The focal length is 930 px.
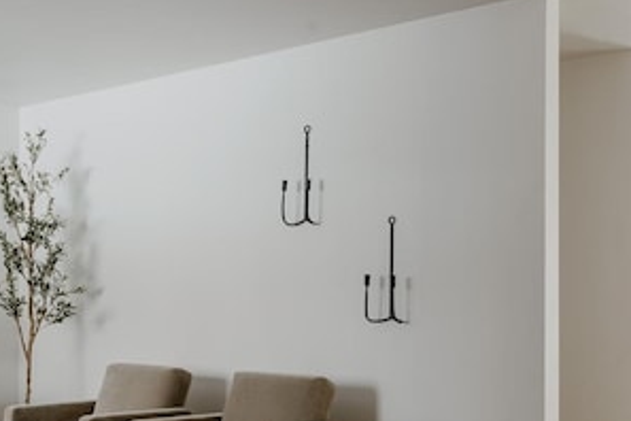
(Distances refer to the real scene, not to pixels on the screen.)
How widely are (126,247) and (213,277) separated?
82cm

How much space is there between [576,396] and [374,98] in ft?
6.86

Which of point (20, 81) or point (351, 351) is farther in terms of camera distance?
point (20, 81)

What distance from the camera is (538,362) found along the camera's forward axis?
164 inches

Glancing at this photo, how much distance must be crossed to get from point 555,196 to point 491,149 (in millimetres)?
365

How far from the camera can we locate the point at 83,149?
6315 millimetres

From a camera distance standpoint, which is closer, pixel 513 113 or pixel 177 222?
pixel 513 113

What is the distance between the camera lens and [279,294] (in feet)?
16.8

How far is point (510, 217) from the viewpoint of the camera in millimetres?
4314

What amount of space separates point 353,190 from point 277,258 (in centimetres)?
62

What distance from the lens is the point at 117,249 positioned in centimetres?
603

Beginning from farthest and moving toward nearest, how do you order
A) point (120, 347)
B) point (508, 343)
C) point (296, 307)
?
1. point (120, 347)
2. point (296, 307)
3. point (508, 343)

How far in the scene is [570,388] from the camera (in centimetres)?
536

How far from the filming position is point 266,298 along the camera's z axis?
5.18 m

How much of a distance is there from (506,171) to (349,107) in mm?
982

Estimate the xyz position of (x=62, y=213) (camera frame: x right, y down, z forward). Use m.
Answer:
(-1.74, 0.03, 6.40)

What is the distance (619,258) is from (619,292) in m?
0.19

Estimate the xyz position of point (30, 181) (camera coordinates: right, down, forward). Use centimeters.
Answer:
(-200, -20, 653)

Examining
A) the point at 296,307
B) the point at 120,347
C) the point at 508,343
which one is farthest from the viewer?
the point at 120,347

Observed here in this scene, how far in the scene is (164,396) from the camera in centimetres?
497

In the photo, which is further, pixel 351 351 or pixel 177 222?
pixel 177 222

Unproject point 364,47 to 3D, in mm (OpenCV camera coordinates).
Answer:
(250, -829, 4890)

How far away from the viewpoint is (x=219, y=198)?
18.0 ft
